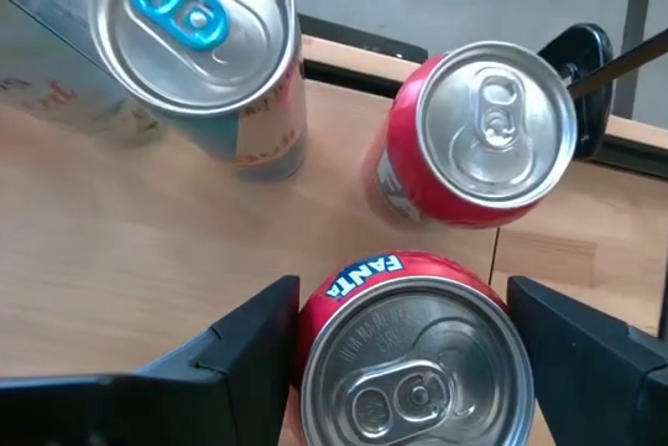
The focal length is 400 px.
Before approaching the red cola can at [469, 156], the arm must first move 0.020 m right and 0.030 m up.
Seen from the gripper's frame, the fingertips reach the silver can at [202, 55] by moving 0.058 m left, 0.061 m up and 0.023 m forward.
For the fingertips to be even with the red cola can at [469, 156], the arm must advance 0.036 m.
